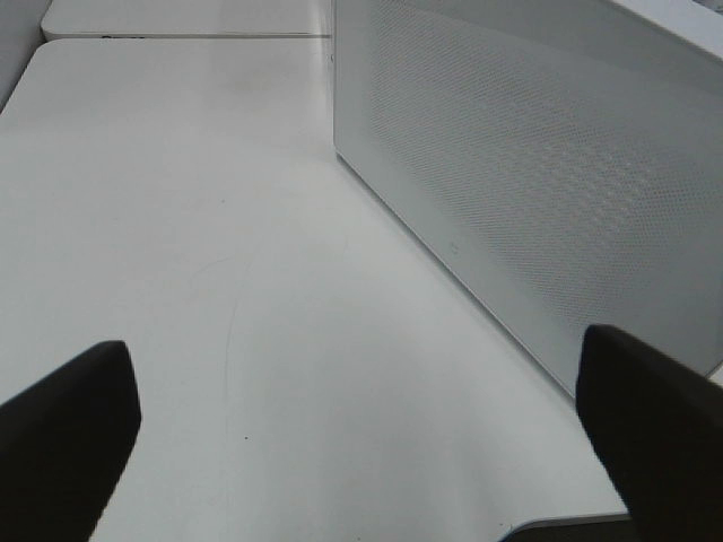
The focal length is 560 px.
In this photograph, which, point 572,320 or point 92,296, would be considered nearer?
point 572,320

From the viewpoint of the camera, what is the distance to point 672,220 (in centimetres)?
26.4

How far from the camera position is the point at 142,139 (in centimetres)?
55.5

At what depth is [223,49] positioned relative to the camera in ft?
2.190

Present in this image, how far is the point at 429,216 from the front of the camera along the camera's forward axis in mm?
447

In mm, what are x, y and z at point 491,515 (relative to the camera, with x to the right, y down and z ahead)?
(80, 162, 339)

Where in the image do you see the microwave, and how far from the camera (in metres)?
[531, 169], 0.328 metres

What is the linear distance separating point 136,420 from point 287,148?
0.454m

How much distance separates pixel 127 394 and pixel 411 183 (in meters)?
0.354

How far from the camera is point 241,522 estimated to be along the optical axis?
1.087 ft

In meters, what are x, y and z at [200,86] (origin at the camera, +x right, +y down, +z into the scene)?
(-0.175, -0.177, 0.618)

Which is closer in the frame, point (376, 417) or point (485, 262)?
point (376, 417)

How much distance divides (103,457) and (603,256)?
0.898 feet

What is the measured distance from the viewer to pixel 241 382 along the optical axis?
1.277 feet

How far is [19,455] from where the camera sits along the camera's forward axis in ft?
0.270

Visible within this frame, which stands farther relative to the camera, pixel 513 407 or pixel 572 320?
pixel 513 407

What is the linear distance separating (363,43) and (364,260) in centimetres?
17.1

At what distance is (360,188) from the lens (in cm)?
52.1
